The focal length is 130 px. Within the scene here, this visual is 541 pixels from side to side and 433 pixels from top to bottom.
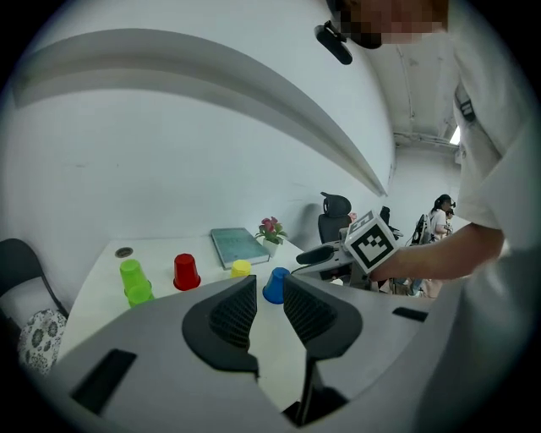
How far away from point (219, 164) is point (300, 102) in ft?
1.653

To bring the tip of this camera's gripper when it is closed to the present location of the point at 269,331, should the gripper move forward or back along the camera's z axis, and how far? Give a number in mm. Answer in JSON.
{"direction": "forward", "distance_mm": 103}

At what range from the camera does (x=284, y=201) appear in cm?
77.2

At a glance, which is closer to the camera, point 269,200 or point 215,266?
point 215,266

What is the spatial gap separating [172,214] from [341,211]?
0.966 m

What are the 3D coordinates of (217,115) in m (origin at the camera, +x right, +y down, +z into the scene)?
(-0.210, -0.398, 0.414)

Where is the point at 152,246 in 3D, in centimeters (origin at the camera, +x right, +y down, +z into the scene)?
(-43.6, 11.8, 36.7)

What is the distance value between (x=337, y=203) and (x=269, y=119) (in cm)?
63.9

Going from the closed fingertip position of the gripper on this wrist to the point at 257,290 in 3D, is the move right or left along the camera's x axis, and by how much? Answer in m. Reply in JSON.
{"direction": "left", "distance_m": 0.043}

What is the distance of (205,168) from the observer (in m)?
0.463

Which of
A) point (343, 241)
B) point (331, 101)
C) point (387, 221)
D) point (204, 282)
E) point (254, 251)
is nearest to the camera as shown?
point (343, 241)

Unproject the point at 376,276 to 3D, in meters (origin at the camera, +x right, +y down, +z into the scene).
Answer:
(0.195, 0.115, 0.181)

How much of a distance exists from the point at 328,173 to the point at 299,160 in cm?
37.5

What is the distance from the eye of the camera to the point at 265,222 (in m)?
0.499

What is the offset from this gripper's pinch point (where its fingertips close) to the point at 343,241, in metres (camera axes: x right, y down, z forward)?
(0.134, -0.002, 0.115)

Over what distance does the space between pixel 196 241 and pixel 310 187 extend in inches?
30.80

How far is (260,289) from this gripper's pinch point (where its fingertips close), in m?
0.269

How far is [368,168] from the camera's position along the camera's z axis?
129.0 centimetres

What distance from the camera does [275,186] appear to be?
69.8 cm

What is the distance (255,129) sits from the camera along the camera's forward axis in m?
0.527

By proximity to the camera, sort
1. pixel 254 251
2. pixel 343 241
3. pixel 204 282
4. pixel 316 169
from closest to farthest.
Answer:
pixel 343 241 < pixel 204 282 < pixel 254 251 < pixel 316 169

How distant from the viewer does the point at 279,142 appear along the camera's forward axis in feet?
2.038

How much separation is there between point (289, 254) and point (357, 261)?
1.275 feet

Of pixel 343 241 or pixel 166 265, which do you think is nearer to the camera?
pixel 343 241

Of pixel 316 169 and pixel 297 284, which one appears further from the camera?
pixel 316 169

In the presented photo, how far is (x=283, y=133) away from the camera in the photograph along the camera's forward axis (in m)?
0.616

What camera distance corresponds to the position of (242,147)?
52.1 cm
